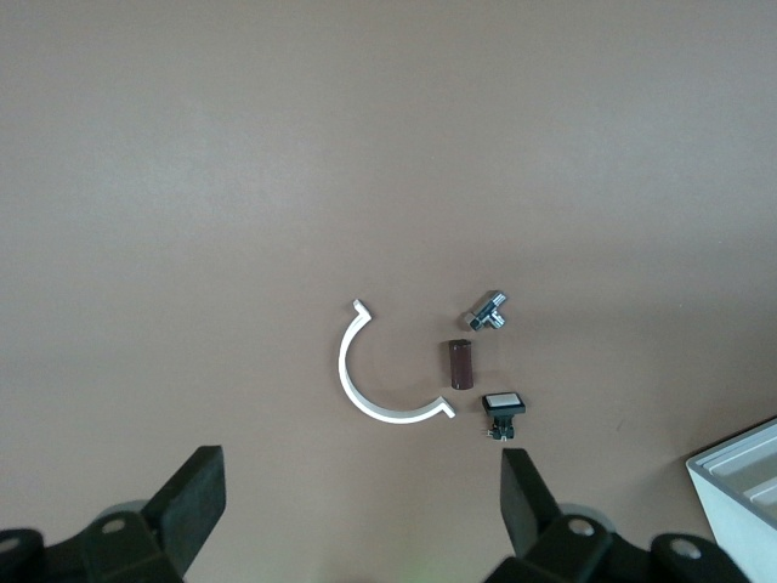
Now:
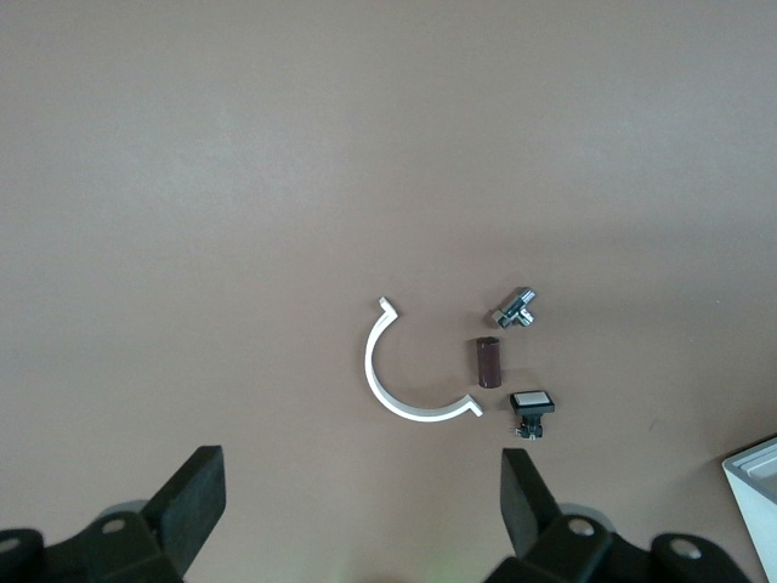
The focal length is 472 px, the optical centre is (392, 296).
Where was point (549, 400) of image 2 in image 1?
[520, 401]
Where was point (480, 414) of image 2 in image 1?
[452, 416]
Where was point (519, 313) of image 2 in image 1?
[490, 316]
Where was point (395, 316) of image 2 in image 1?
[368, 318]
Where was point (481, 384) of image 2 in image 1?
[453, 386]
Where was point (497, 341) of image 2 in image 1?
[469, 344]
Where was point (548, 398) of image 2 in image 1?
[519, 400]
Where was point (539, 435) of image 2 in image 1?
[511, 436]
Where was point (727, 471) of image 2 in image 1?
[691, 470]
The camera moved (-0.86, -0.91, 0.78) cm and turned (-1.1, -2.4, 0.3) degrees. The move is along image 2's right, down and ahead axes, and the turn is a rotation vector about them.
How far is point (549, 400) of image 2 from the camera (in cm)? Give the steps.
In image 1: (520, 401)
Lens distortion: small
Without the rotation = (520, 401) rotated by (1.1, 2.4, -0.3) degrees = (541, 392)
Disparity in x = 541 - 549 = -8 px, too small to triangulate
Depth: about 60.9 cm
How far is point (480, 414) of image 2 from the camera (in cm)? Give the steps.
In image 1: (452, 416)
Lens distortion: small
Without the rotation = (452, 416) rotated by (1.1, 2.4, -0.3) degrees = (472, 407)
Disparity in x = 472 - 480 = -8 px, too small to triangulate
Depth: about 61.5 cm
